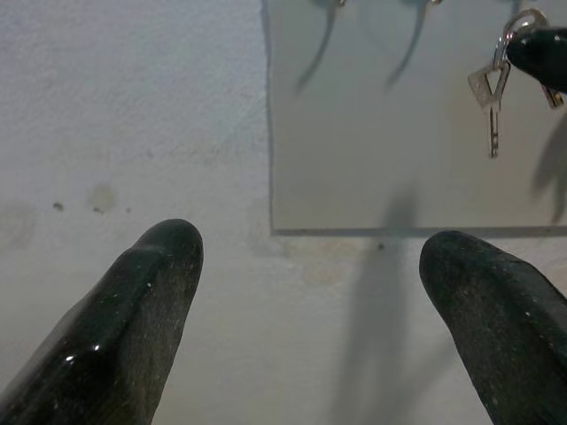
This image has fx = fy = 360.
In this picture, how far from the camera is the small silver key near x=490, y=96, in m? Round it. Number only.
0.26
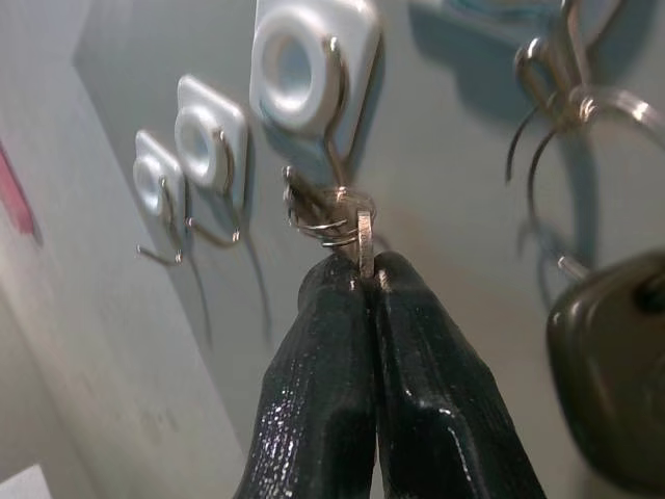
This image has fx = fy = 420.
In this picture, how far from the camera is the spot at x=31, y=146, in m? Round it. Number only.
0.40
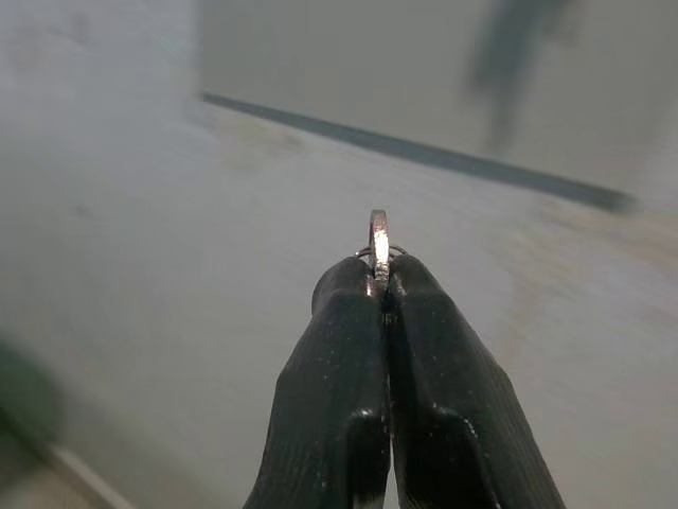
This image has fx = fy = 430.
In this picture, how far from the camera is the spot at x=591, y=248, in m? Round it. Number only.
0.21
